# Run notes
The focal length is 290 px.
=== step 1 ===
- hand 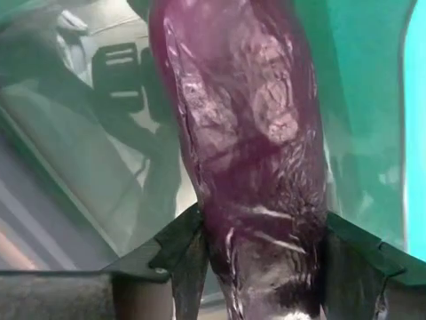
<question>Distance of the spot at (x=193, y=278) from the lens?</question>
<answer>3.1 in.</answer>
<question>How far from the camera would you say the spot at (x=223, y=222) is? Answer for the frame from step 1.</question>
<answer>3.2 in.</answer>
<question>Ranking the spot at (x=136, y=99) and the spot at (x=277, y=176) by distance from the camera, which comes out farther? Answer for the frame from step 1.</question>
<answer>The spot at (x=136, y=99).</answer>
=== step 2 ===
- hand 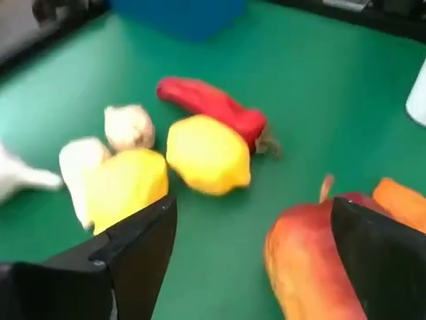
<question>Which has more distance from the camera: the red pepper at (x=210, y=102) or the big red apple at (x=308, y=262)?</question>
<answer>The red pepper.</answer>
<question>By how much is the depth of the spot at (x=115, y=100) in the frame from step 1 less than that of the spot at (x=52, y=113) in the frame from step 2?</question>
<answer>7.1 in.</answer>
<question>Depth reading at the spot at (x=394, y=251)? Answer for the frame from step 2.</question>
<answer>2.8 in.</answer>
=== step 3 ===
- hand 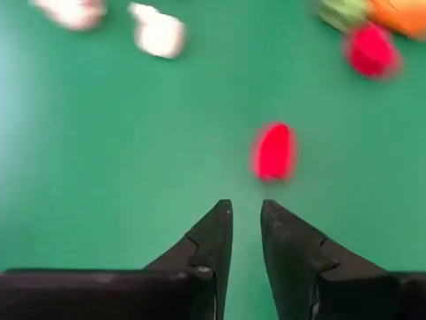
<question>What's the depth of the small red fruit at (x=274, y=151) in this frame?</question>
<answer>6.9 in.</answer>
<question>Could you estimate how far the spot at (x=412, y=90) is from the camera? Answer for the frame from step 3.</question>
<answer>7.4 in.</answer>
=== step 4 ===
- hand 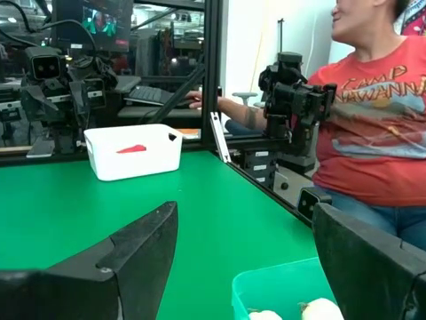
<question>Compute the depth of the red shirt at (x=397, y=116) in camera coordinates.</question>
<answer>25.6 in.</answer>
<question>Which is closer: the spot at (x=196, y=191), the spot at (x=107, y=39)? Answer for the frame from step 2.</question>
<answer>The spot at (x=196, y=191).</answer>
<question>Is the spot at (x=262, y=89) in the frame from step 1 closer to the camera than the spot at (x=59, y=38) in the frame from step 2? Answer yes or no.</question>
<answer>Yes.</answer>
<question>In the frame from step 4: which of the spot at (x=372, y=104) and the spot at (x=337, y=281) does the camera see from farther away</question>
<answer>The spot at (x=372, y=104).</answer>
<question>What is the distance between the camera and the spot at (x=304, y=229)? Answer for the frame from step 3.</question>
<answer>3.1 in.</answer>
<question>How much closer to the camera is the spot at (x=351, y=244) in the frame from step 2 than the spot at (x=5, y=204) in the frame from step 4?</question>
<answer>15.5 in.</answer>
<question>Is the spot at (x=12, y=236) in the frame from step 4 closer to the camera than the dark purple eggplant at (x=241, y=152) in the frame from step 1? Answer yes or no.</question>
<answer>No.</answer>
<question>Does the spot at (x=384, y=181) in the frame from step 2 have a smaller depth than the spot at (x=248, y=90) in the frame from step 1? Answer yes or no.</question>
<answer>No.</answer>
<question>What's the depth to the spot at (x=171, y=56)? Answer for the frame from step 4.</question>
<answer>135.0 in.</answer>
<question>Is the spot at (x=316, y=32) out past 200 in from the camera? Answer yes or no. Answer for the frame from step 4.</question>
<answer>No.</answer>
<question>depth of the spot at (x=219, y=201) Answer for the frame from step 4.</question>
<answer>20.9 in.</answer>
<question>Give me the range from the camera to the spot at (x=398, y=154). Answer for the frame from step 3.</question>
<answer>6.9 in.</answer>
